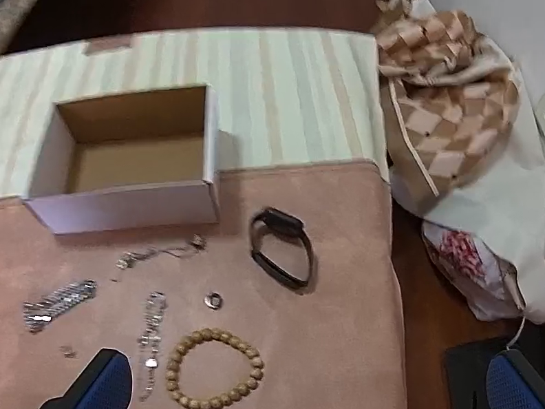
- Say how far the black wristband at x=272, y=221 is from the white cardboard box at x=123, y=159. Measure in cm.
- 18.6 cm
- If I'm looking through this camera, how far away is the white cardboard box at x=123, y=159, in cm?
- 42.6 cm
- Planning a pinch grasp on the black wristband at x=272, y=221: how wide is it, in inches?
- 2.3 in
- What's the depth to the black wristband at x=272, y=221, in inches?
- 15.1 in
